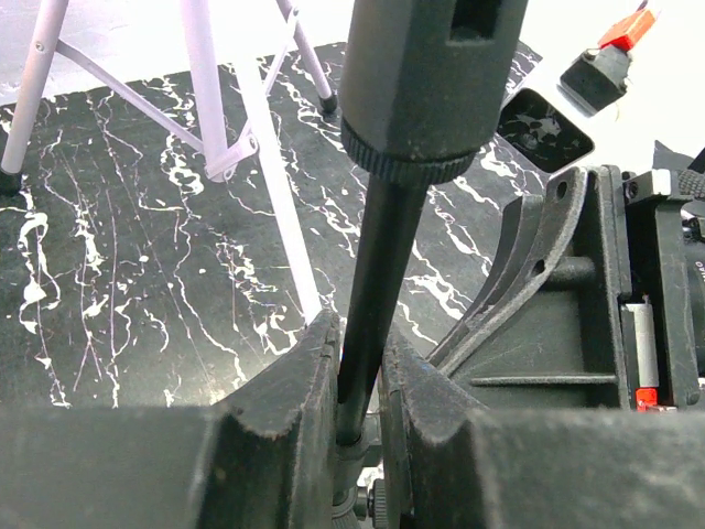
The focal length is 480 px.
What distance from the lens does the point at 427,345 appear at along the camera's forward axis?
1.201 ft

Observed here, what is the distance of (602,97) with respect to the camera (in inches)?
7.44

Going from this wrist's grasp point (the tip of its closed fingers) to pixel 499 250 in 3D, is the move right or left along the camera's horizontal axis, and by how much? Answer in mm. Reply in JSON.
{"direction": "right", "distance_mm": 62}

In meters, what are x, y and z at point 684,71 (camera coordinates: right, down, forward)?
(0.413, -0.240, 0.574)

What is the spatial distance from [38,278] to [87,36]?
29.0 centimetres

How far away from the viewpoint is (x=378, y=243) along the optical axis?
0.279 feet

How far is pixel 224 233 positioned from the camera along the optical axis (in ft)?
1.36

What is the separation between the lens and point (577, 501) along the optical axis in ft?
0.10

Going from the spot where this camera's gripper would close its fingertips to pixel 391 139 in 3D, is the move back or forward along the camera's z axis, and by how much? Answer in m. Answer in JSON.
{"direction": "back", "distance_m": 0.084}

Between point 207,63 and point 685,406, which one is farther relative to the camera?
point 207,63

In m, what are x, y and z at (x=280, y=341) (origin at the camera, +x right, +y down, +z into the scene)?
(-0.053, 0.057, 0.356)

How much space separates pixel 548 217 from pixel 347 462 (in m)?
0.12

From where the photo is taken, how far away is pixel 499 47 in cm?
6.1

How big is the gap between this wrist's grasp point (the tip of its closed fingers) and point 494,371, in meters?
0.06

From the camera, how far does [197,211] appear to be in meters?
0.43

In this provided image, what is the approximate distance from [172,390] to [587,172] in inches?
11.20

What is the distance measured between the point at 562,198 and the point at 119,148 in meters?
0.43

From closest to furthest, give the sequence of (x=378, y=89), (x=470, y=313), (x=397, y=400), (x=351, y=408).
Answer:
1. (x=378, y=89)
2. (x=397, y=400)
3. (x=351, y=408)
4. (x=470, y=313)

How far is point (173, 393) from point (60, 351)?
8.8 cm

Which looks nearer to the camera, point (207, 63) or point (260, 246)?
point (207, 63)

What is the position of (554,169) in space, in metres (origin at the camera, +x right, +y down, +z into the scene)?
(0.094, -0.044, 0.218)

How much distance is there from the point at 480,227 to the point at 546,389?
0.30 m

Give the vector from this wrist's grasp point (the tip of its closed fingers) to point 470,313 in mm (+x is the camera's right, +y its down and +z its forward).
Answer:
(46, 1, 42)

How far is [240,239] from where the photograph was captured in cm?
41.3

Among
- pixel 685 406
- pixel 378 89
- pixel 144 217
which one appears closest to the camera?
pixel 378 89

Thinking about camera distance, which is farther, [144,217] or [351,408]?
[144,217]

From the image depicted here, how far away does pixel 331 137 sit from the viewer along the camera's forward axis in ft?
1.68
